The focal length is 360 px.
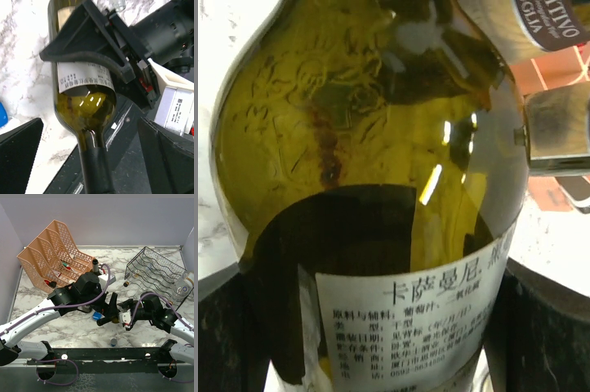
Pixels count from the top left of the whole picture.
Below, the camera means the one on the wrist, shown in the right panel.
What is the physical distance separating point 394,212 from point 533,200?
44.6cm

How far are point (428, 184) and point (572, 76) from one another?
0.367 m

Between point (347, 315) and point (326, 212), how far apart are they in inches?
0.85

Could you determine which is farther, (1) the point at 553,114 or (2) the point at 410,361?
(1) the point at 553,114

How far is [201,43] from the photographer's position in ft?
0.743

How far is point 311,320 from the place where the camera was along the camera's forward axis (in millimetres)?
74

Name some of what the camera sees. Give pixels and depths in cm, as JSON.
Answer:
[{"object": "dark green wine bottle", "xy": [372, 163], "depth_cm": 6.7}]

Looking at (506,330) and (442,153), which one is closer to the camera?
(442,153)

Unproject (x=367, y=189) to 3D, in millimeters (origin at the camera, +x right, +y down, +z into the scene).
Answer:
(-5, -1, 66)

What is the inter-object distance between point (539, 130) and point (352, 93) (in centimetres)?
24.3

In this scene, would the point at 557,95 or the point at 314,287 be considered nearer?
the point at 314,287

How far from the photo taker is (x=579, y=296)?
0.272 ft

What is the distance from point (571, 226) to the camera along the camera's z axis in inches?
21.15

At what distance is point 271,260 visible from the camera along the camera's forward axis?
0.242 ft

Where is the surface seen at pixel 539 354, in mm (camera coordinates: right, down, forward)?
(31, 33, 74)

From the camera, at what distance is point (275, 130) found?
70 mm

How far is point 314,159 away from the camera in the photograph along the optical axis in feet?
0.222

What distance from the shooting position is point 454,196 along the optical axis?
0.069 metres
